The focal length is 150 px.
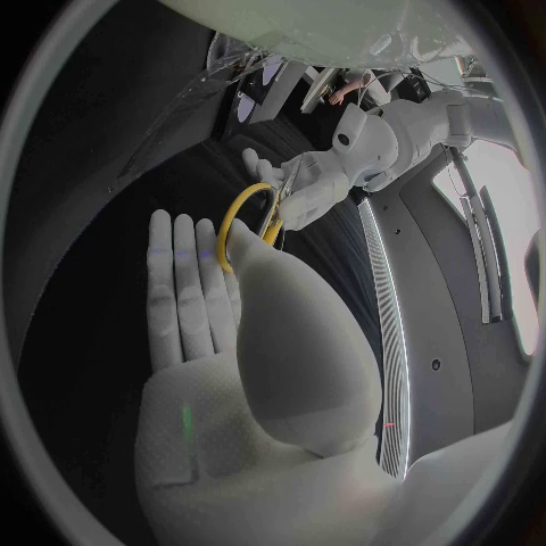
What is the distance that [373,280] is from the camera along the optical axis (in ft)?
4.917

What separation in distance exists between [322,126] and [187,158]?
2.198 metres

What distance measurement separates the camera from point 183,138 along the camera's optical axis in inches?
6.99

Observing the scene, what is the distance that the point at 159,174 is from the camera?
46.9cm

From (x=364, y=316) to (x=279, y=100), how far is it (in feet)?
4.197

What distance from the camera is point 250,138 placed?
1020mm

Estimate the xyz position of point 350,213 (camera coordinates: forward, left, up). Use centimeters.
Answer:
(187.0, -113.1, 64.8)

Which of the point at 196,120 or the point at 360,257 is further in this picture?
the point at 360,257

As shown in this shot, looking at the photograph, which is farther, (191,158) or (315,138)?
(315,138)

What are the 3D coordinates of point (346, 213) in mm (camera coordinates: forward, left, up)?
(1701, -962, 584)

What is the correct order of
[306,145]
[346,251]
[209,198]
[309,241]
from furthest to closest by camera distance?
[306,145] > [346,251] > [309,241] > [209,198]

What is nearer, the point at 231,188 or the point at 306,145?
the point at 231,188

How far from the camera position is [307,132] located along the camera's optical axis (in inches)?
78.26

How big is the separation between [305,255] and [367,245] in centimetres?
152.8

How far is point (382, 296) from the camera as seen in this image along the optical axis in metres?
1.347

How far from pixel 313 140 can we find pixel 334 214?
135.2 cm

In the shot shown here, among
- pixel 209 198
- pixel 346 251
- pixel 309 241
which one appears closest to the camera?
pixel 209 198

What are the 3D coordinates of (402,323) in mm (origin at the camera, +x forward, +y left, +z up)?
(1074, -1243, -382)

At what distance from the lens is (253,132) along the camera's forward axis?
109.3 centimetres

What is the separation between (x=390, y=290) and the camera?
131.0cm

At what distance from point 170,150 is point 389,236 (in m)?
2.254

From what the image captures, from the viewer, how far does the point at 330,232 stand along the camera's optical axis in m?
1.179

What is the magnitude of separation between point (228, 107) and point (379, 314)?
5.612ft
